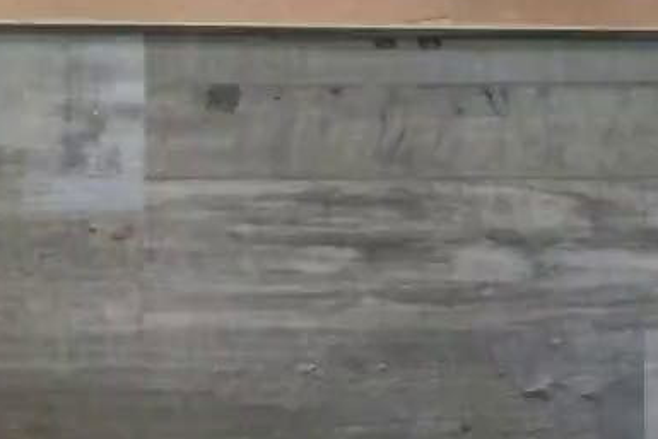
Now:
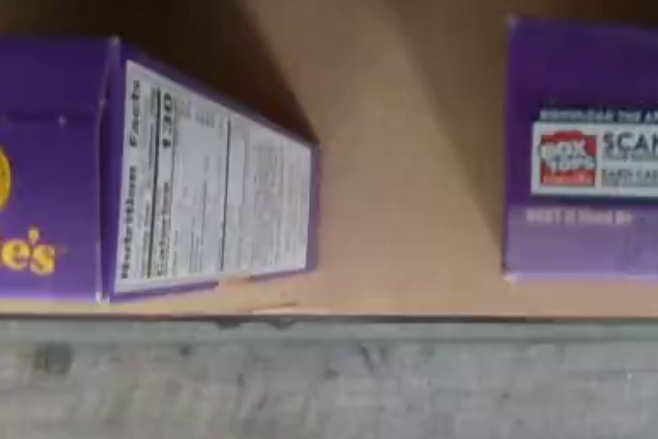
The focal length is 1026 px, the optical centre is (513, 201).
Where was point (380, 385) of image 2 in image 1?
[502, 121]
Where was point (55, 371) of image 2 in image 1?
[225, 108]
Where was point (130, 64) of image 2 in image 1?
out of view
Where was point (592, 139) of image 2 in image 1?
out of view
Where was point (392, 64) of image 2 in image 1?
out of view
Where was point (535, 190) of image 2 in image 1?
out of view
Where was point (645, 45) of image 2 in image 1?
out of view
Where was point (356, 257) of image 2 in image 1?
out of view
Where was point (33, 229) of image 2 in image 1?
out of view
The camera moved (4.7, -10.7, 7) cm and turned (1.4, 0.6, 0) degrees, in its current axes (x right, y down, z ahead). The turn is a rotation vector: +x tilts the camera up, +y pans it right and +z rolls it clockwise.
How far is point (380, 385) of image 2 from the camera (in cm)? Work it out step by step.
Same point in image 1: (502, 121)
Lens distortion: small
With the camera's turn undone = (502, 121) rotated by (-1.4, -0.6, 0) degrees = (491, 146)
Parallax in y = 146 - 385 = -239 px
Pixels from centre = 146 - 201 = -55 px
Depth = (focal length * move down - pixels from centre * move ahead) / parallax = (1026 * (-10.7) - (-55) * 7) / (-239) = (-10978.2 - (-385)) / (-239) = -10593.2 / (-239) = 44.3 cm
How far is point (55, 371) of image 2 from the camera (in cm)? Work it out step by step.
Same point in image 1: (225, 108)
Lens distortion: small
With the camera's turn undone = (225, 108) rotated by (-1.4, -0.6, 0) degrees = (214, 133)
Parallax in y = 133 - 371 = -238 px
Pixels from centre = 133 - 201 = -68 px
Depth = (focal length * move down - pixels from centre * move ahead) / parallax = (1026 * (-10.7) - (-68) * 7) / (-238) = (-10978.2 - (-476)) / (-238) = -10502.2 / (-238) = 44.1 cm
